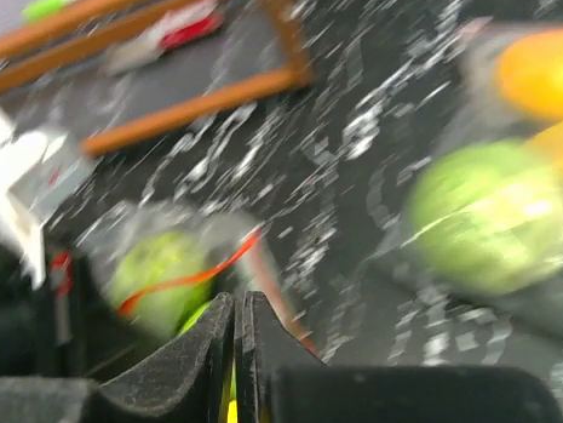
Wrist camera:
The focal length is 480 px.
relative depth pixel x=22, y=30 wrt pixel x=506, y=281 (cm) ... 11.0
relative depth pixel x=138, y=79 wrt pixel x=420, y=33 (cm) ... 10.0
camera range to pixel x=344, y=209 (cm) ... 40.1
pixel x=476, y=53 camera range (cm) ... 40.5
